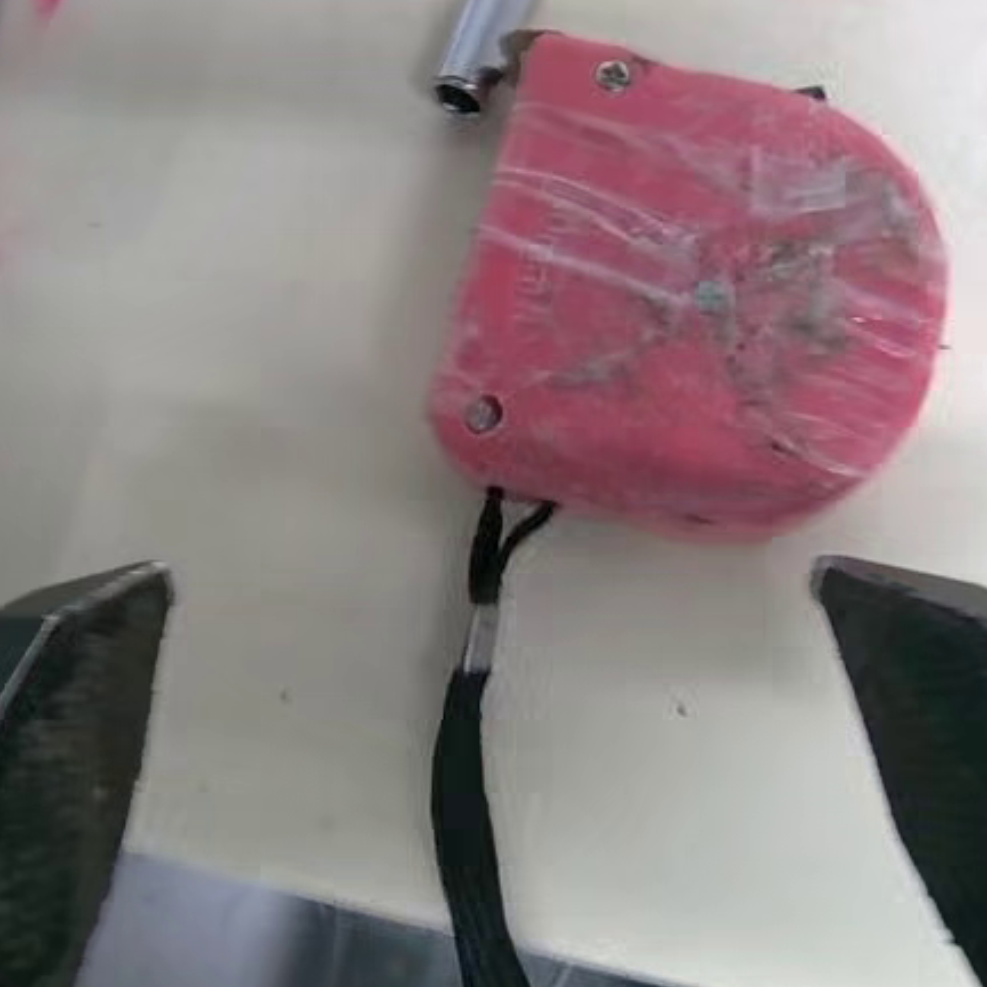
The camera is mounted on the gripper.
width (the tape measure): 5.6 centimetres
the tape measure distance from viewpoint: 10.7 centimetres
